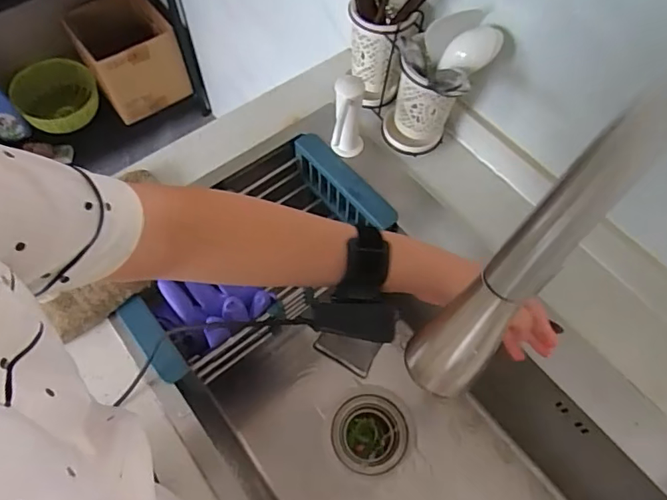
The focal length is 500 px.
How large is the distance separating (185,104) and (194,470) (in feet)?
4.617

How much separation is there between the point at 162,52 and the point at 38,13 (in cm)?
40.0

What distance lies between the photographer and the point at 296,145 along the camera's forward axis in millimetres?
729

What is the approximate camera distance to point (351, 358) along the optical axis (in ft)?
2.562

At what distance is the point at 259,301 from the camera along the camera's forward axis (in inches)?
23.73

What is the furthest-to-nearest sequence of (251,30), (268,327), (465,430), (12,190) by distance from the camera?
(251,30)
(465,430)
(268,327)
(12,190)

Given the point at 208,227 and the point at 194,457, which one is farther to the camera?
the point at 194,457

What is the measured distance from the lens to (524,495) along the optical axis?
685mm

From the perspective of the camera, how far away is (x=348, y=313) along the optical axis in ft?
1.407

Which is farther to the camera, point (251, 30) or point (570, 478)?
point (251, 30)

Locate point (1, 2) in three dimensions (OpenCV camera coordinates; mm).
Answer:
(-790, -588, 1197)

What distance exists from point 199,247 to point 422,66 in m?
0.393

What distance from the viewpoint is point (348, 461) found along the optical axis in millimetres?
713

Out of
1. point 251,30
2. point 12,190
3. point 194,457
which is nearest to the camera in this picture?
point 12,190

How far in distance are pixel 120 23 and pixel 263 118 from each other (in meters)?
1.026

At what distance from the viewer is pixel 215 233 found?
1.244 ft

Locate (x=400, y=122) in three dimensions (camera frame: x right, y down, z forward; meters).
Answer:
(0.091, -0.175, 0.692)

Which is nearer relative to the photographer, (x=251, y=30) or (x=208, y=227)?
(x=208, y=227)

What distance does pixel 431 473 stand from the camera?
72.1 centimetres

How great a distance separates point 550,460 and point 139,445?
584 millimetres

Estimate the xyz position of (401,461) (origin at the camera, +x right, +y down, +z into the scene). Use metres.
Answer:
(0.098, 0.305, 0.724)

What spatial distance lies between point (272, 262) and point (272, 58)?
1.145 meters

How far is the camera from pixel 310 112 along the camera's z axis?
76.3cm
